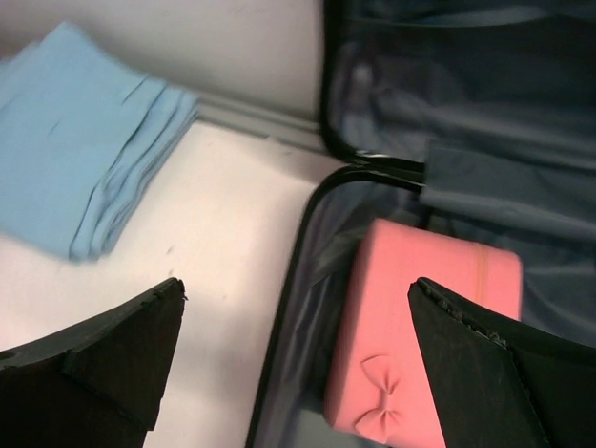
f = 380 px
[request] Estimate the distance from the camera to the point at x=248, y=10. Use cm. A rough figure will do.
[reply] 43 centimeters
[request] depth of the point at x=260, y=51
Use cm. A rough figure will do.
[reply] 47 centimeters
[request] Of the point at x=409, y=359 and the point at x=542, y=81, which lies nearer to the camera?
[reply] The point at x=409, y=359
[request] Estimate the true distance between the point at x=260, y=51 and the point at x=219, y=111. Use cm. A rough figure will do.
[reply] 11 centimeters
[request] Could you tell me how far apart the point at x=248, y=10 and the point at x=542, y=81 really are (cm)? A rough figure will do.
[reply] 32 centimeters
[request] Checking: how far is the point at x=153, y=110 from my camera right now (cm)? A rough figure will do.
[reply] 48 centimeters
[request] Distance, the point at x=409, y=359 to the point at x=153, y=110 (cm)? A rough figure will do.
[reply] 42 centimeters
[request] Find the distance between the point at x=167, y=171 and the camera. Use cm. A rough figure will do.
[reply] 49 centimeters
